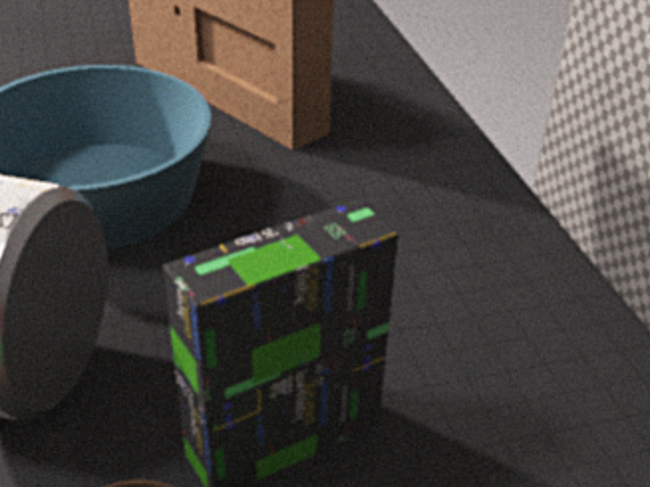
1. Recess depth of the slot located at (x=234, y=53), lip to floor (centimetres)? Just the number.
0.5
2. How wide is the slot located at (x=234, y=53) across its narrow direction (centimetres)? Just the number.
3.4
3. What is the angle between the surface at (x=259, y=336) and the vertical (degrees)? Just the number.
0
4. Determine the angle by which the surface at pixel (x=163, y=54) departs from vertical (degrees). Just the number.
0
